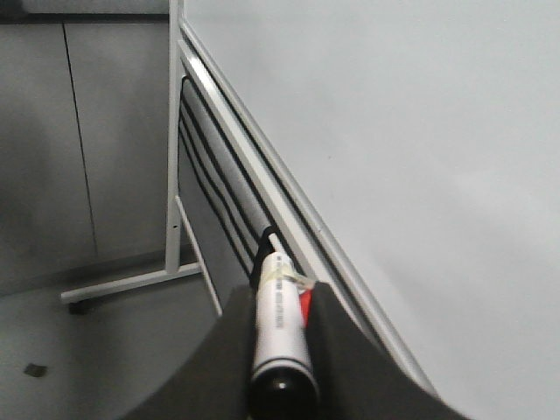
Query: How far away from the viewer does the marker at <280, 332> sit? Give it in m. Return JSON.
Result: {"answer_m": 0.095}
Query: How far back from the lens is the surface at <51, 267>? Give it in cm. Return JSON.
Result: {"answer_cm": 110.8}
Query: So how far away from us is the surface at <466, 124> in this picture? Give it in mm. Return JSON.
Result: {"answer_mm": 254}
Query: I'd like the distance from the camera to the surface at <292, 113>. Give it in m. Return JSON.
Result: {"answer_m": 0.442}
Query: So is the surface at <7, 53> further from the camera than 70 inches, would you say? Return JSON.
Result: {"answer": false}
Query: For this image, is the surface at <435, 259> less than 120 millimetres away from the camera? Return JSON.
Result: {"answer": false}
